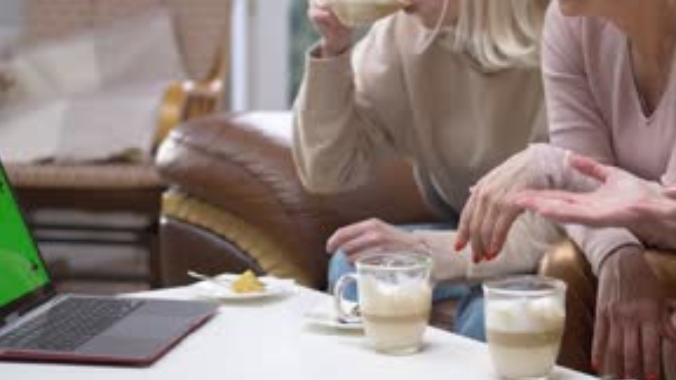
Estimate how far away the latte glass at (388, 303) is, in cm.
185.9
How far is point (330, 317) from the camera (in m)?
2.031
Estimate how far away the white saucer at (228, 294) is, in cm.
220.3
